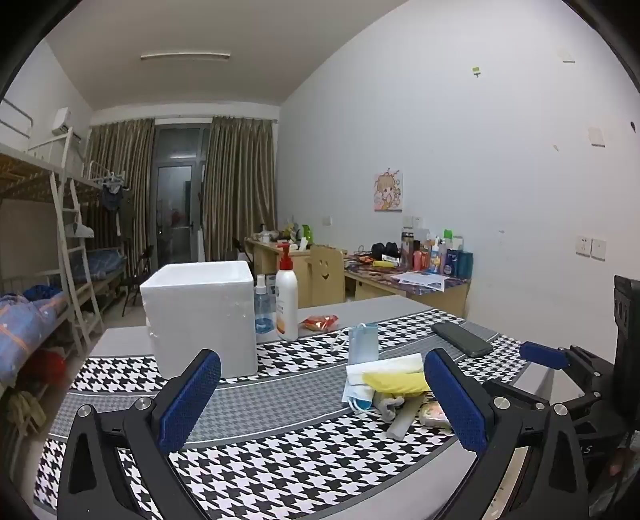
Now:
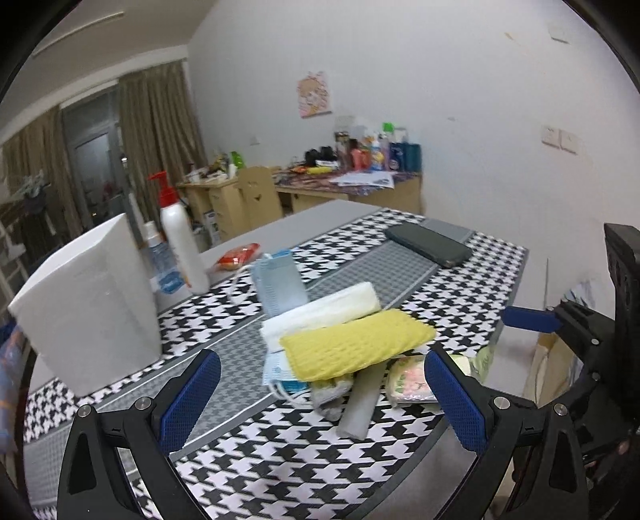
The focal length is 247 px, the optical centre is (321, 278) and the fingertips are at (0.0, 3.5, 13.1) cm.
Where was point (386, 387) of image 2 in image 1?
[419, 416]
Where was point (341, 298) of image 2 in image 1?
[400, 359]
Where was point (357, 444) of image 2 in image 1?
[397, 442]
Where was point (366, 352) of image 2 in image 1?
[412, 385]
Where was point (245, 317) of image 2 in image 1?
[326, 363]
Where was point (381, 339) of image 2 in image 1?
[422, 381]
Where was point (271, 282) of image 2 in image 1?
[360, 342]
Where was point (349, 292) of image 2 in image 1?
[406, 357]
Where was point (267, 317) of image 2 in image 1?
[348, 364]
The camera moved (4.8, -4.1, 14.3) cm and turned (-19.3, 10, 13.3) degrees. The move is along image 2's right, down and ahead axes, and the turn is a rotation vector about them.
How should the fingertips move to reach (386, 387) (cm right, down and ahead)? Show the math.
Same point in image 1: (419, 416)
Lens distortion: too large to triangulate
Depth ≈ 18.3 cm
Right of the camera ≈ 5.3 cm
Down from the camera ≈ 8.9 cm
Offset = (right, down, depth) - fingertips = (5.3, 8.9, 18.3) - (0.0, 3.5, 13.1) = (5.3, 5.4, 5.2) cm
Would the fingertips close on that exact spot? no
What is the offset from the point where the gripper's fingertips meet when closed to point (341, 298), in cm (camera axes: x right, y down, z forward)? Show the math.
Same point in image 1: (400, 359)
Lens distortion: too large to triangulate
Depth ≈ 22.9 cm
Right of the camera = (x - centre x) × depth / focal length = (341 - 321) × 22.9 / 247 = 1.9 cm
Down from the camera = (y - centre y) × depth / focal length = (298 - 278) × 22.9 / 247 = 1.9 cm
Offset = (right, down, depth) - fingertips = (1.9, 1.9, 22.9) - (0.0, 3.5, 13.1) = (1.9, -1.6, 9.8) cm
Would the fingertips close on that exact spot? no
